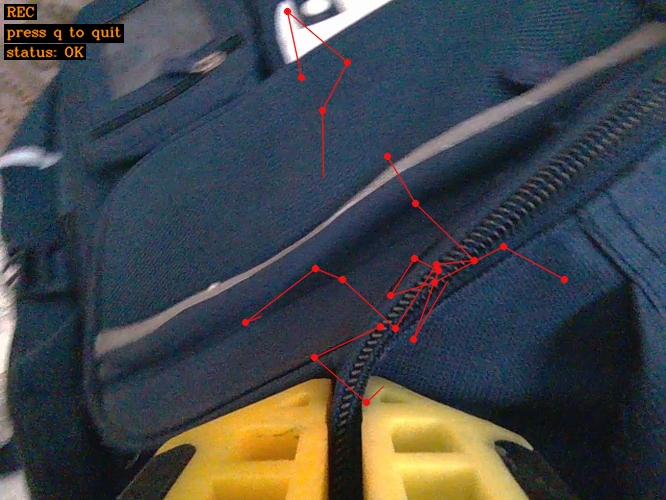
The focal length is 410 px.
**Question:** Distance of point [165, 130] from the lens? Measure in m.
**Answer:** 0.221 m

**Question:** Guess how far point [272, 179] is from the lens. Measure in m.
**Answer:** 0.169 m

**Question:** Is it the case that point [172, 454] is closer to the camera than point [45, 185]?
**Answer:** Yes

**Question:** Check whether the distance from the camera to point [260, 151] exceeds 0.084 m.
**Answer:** Yes

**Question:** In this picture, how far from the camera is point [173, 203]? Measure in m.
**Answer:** 0.181 m

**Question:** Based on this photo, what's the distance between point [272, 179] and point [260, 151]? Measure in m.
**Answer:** 0.017 m

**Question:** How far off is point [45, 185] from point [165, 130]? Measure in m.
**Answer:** 0.096 m

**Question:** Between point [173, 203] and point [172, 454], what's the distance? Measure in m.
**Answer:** 0.139 m

